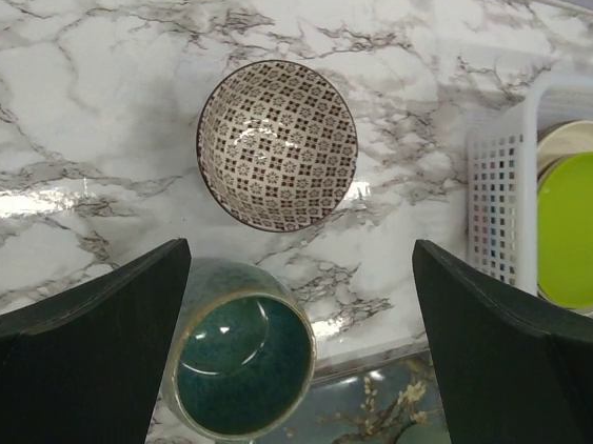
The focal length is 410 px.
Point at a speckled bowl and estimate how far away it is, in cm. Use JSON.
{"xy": [276, 127], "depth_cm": 32.8}
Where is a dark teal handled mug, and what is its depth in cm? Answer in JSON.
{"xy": [241, 360], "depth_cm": 32.0}
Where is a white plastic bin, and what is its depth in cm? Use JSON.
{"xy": [502, 144], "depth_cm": 37.1}
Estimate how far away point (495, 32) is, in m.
0.453
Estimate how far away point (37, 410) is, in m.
0.071
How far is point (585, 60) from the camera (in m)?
0.523
